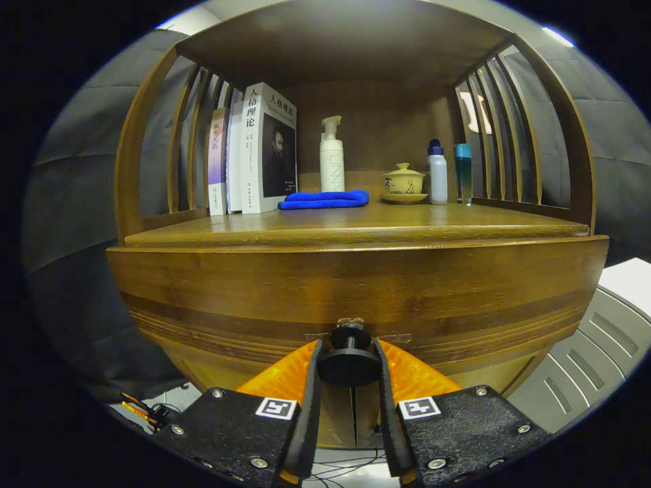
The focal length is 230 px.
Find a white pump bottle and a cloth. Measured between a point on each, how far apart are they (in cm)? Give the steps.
White pump bottle: at (331, 145), depth ≈ 36.4 cm
Cloth: at (328, 199), depth ≈ 34.7 cm
Offset in the image plane ≈ 11.9 cm
Depth offset = 36.4 - 34.7 = 1.7 cm
Total distance = sqrt(offset in the image plane^2 + depth offset^2) = sqrt(11.9^2 + 1.7^2) = 12.0 cm
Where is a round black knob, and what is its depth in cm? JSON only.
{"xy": [349, 367], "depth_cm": 11.0}
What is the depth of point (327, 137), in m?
0.372
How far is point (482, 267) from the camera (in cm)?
13.8
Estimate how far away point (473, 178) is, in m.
0.427
